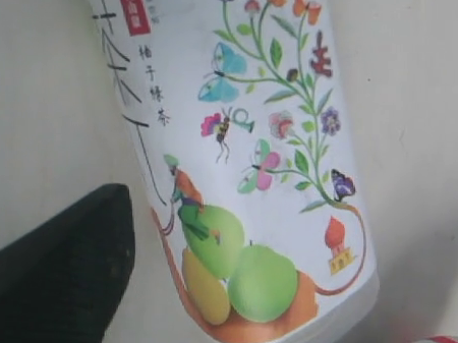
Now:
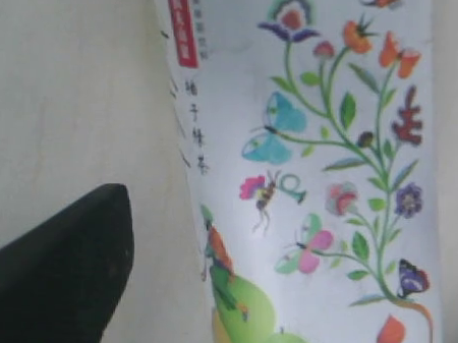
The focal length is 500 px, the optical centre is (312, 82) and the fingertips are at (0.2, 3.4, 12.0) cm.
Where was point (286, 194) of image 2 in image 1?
[239, 126]
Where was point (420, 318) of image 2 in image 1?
[354, 216]
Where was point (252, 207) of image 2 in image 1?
[213, 141]
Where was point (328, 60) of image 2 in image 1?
[256, 13]
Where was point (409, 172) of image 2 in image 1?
[327, 98]
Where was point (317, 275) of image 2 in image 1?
[271, 190]
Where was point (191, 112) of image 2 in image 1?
[148, 73]
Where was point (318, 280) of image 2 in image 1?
[273, 194]
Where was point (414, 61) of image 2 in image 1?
[318, 11]
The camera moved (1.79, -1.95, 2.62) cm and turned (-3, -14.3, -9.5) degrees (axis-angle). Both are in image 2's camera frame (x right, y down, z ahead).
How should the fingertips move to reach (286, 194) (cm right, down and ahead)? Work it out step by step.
In image 1: (239, 126)
Lens distortion: small
With the camera's turn undone = (239, 126) rotated by (3, 14.3, 9.5) degrees = (360, 97)
Shift in y = 97 − 194 = -97 px
Pixels from centre = 97 − 82 = 15 px
Depth = (focal length × move down − pixels from centre × move ahead) ÷ shift = (500 × (-1.95) − 15 × 2.62) ÷ (-97) = (-975 − 39.3) ÷ (-97) = -1014.3 ÷ (-97) = 10.5 cm
Right of the camera = (x − centre x) × depth ÷ focal length = (286 − 312) × 10.5 ÷ 500 = -0.5 cm
Down from the camera = (y − centre y) × depth ÷ focal length = (194 − 82) × 10.5 ÷ 500 = 2.4 cm
From the fingertips = (right, down, depth) − fingertips = (-0.5, 2.4, 10.5) − (0.2, 3.4, 12.0) = (-0.7, -1.0, -1.5) cm
If I closed now, would that point be between the fingertips? maybe
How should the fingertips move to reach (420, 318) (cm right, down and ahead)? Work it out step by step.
In image 1: (354, 216)
Lens distortion: small
With the camera's turn undone = (354, 216) rotated by (3, 14.3, 9.5) degrees = (461, 210)
Shift in y = 210 − 318 = -108 px
Pixels from centre = 210 − 82 = 128 px
Depth = (focal length × move down − pixels from centre × move ahead) ÷ shift = (500 × (-1.95) − 128 × 2.62) ÷ (-108) = (-975 − 335.36) ÷ (-108) = -1310.36 ÷ (-108) = 12.1 cm
Right of the camera = (x − centre x) × depth ÷ focal length = (420 − 312) × 12.1 ÷ 500 = 2.6 cm
Down from the camera = (y − centre y) × depth ÷ focal length = (318 − 82) × 12.1 ÷ 500 = 5.7 cm
From the fingertips = (right, down, depth) − fingertips = (2.6, 5.7, 12.1) − (0.2, 3.4, 12.0) = (2.4, 2.3, 0.1) cm
If I closed now, would that point be between the fingertips? no
